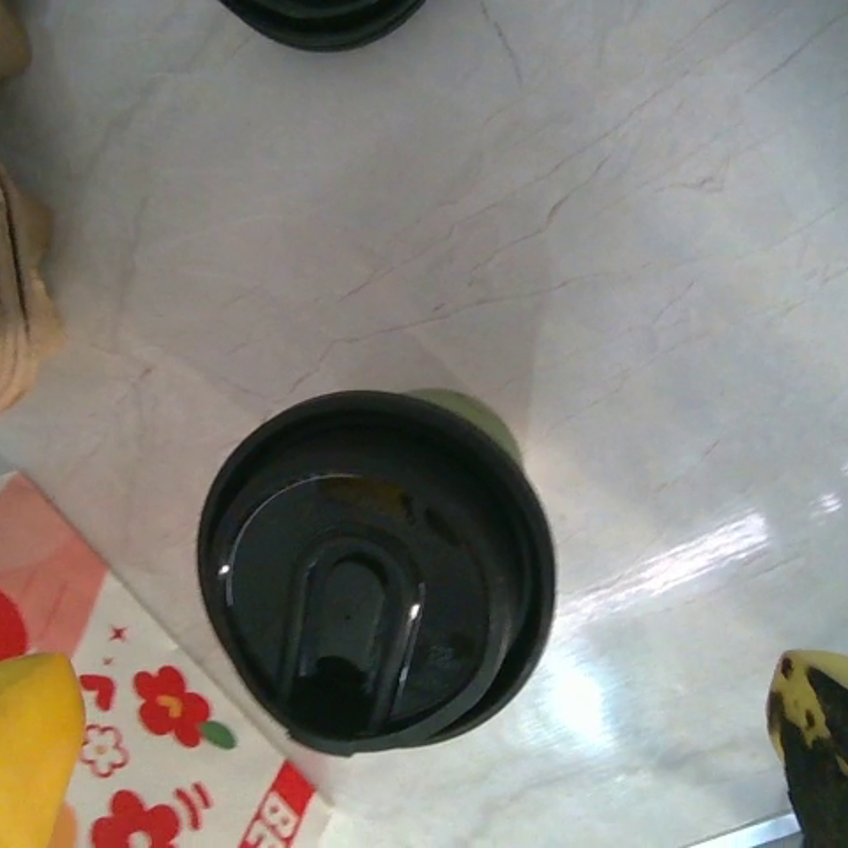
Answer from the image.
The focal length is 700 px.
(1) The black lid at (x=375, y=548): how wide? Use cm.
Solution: 8.2 cm wide.
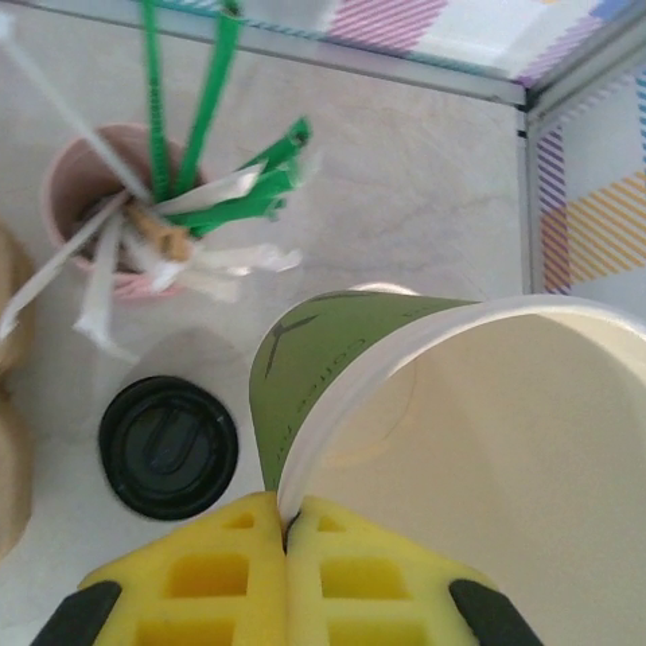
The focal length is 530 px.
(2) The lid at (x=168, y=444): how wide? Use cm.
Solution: 9.3 cm wide.
